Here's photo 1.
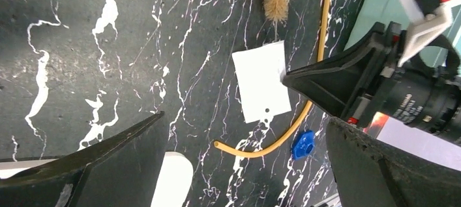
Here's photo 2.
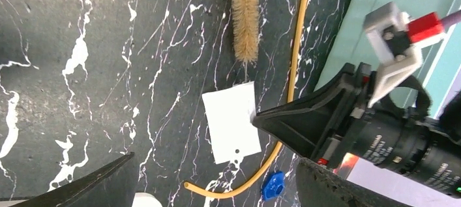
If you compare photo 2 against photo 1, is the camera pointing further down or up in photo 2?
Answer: up
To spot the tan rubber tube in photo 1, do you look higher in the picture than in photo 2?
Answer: yes
